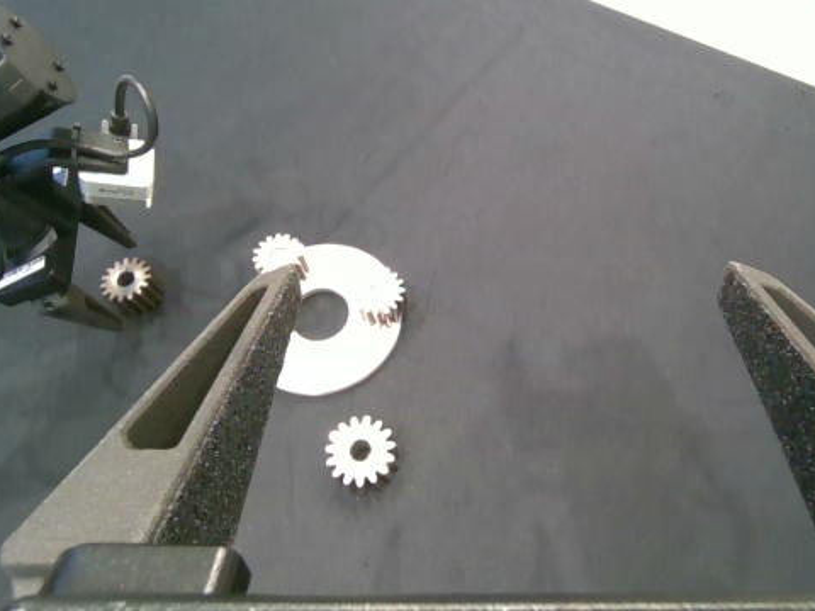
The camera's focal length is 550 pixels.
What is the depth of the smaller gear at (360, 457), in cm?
41.0
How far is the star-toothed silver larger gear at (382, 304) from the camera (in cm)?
46.4
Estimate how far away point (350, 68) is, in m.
0.614
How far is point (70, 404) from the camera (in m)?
0.447
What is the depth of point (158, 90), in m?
0.604
